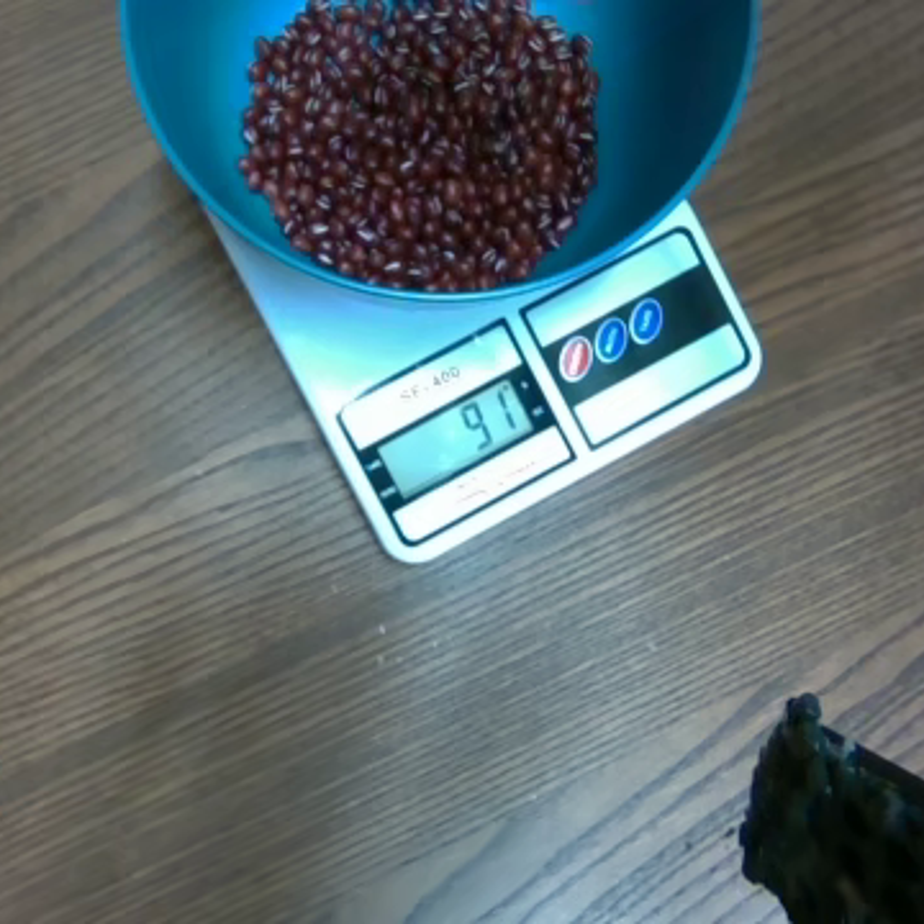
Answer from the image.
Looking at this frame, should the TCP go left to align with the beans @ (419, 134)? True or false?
False
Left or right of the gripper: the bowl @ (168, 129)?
left
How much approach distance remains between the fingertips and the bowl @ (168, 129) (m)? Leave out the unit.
0.164
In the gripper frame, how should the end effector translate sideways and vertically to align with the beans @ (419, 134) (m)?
right: 0.014; up: 0.050
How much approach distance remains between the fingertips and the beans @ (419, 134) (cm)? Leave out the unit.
21.4
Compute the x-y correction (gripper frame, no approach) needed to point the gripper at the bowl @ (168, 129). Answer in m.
left: 0.054; up: 0.055
